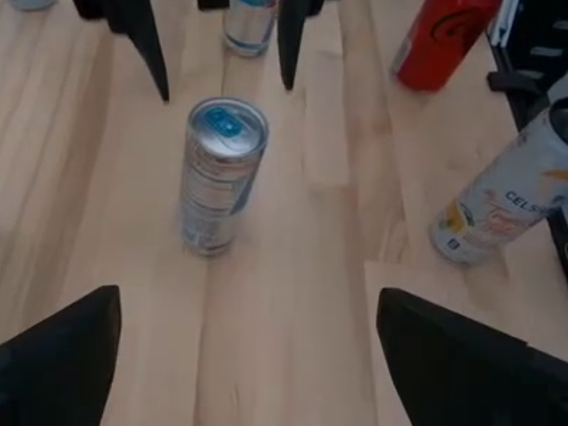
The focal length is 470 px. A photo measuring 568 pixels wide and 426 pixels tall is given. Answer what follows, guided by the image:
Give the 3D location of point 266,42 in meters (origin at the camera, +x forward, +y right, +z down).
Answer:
(0.524, -0.022, -0.189)

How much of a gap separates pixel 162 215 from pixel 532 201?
287 mm

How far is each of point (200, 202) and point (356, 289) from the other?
16.6 cm

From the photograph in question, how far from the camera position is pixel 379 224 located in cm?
45.5

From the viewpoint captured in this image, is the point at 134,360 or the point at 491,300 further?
the point at 491,300

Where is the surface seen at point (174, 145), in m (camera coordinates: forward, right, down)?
(0.446, -0.108, -0.066)

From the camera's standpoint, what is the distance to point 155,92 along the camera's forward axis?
1.562 ft

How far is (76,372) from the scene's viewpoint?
0.072 metres

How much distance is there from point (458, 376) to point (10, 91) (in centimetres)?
48.8

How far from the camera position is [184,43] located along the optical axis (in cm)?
52.3

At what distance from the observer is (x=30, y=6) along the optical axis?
493 millimetres

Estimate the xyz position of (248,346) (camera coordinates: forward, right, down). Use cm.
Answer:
(36.3, -2.8, 10.5)

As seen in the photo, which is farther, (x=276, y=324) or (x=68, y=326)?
(x=276, y=324)

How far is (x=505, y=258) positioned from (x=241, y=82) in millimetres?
318

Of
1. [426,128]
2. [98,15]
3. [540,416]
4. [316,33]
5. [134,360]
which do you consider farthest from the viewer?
[316,33]

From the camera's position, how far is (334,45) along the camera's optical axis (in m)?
0.579

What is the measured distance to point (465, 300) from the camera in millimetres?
434

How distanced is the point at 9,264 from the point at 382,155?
1.213 feet

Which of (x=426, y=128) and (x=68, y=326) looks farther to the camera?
(x=426, y=128)

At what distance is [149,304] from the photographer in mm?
359

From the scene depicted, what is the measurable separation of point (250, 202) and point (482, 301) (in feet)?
0.738

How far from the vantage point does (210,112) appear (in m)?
0.299

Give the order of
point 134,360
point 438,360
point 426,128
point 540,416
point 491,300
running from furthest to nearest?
point 426,128
point 491,300
point 134,360
point 438,360
point 540,416
